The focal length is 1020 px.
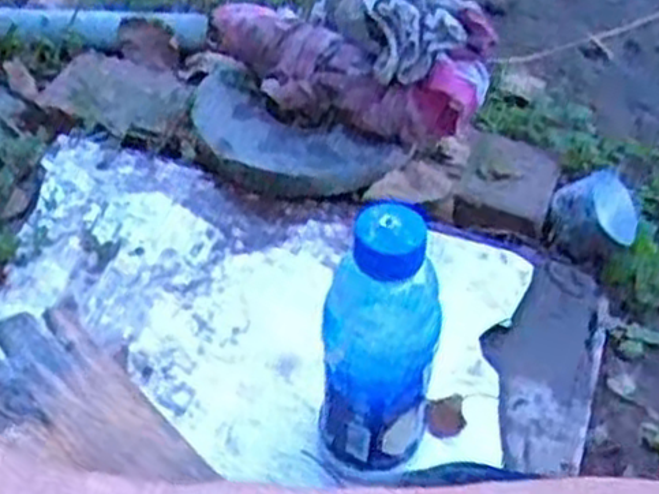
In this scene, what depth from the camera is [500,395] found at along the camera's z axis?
74.9 cm

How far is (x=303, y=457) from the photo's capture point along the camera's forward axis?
696mm

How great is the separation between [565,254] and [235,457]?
34.3cm

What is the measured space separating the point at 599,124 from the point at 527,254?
22.4 cm

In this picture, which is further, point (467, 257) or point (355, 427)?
point (467, 257)

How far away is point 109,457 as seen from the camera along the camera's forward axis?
0.620 meters

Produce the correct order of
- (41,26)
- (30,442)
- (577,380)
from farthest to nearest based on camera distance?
(41,26) > (577,380) > (30,442)

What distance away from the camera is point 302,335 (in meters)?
0.777

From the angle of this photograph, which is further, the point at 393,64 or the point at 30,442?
the point at 393,64

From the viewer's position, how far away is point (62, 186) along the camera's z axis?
2.869 ft

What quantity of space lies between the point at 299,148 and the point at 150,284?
0.578ft

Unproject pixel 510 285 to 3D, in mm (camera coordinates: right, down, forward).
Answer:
(145, 31, 822)

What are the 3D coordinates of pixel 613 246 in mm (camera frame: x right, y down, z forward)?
(245, -1, 883)

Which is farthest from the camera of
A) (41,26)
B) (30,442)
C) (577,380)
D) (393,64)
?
(41,26)

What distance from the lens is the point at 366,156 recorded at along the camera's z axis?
87.4 centimetres

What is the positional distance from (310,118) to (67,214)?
0.740 ft

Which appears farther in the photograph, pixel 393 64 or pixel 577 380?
pixel 393 64

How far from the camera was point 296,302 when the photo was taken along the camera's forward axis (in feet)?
2.630

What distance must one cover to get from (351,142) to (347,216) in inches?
2.58

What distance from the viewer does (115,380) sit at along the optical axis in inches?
25.79

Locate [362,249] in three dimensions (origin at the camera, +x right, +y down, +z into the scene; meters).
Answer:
(0.018, 0.001, 0.557)

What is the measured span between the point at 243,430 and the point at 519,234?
0.307m

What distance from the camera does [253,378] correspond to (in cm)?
74.9
